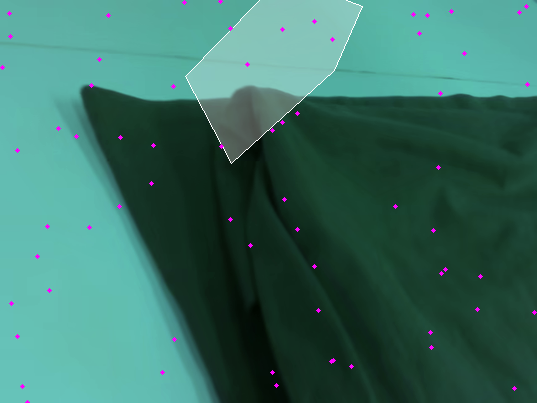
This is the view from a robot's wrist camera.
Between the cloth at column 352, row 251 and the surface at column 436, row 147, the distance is 15.5 centimeters.
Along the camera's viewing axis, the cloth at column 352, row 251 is 27.5 centimeters out.
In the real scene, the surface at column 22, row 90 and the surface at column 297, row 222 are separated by 16.7 centimeters, point to point.
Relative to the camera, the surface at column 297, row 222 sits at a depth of 27.4 centimeters.
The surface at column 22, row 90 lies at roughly 28.3 centimeters from the camera.
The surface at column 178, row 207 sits 26.2 centimeters from the camera.
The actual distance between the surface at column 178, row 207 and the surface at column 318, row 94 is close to 18.6 centimeters.
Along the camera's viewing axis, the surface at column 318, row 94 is 40.1 centimeters out.
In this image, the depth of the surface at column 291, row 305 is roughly 24.0 centimeters.
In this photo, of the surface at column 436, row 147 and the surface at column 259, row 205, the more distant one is the surface at column 436, row 147.
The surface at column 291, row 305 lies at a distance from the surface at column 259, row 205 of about 6.0 centimeters.
